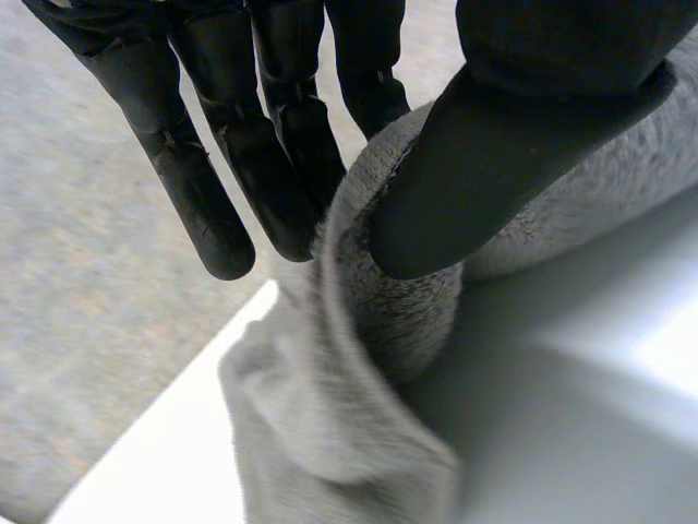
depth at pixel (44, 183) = 51.3 centimetres.
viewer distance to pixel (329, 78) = 62.3 centimetres.
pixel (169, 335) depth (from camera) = 58.4 centimetres.
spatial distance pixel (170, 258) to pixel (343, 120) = 31.5 centimetres.
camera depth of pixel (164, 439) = 44.4 centimetres.
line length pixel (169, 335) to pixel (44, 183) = 24.1 centimetres.
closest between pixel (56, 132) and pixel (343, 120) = Pixel (56, 132).
